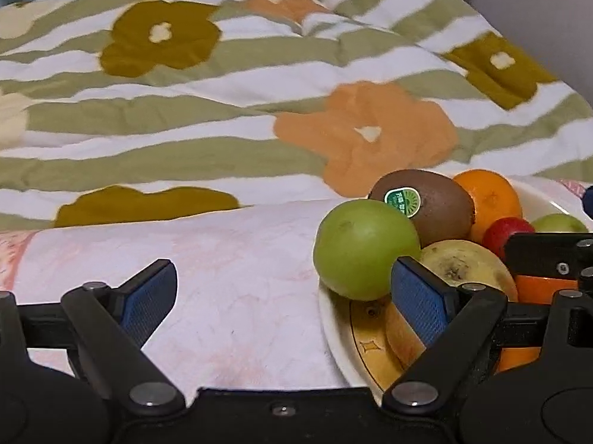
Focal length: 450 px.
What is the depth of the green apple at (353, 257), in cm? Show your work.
True span ~ 5.2 cm
Endpoints: (328, 287), (396, 209)
Span in the image = sqrt((396 - 328)**2 + (287 - 209)**2) = 103 px
Distance from the camera = focal length * true span / span in the image = 450 * 5.2 / 103 = 22.7 cm
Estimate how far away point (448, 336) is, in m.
0.08
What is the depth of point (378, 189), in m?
0.26
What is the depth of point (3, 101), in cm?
73.4
